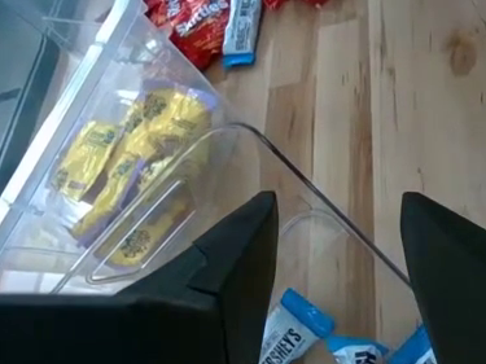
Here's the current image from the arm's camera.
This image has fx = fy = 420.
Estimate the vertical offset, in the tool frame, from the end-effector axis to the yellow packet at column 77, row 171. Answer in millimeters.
down 110

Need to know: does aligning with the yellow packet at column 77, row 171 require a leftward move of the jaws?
yes

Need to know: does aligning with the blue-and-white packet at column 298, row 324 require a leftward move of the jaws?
yes

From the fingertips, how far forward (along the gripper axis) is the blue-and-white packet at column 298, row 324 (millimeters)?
97

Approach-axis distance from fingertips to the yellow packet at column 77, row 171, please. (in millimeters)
271

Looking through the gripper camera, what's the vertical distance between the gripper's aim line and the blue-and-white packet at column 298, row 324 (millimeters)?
down 129

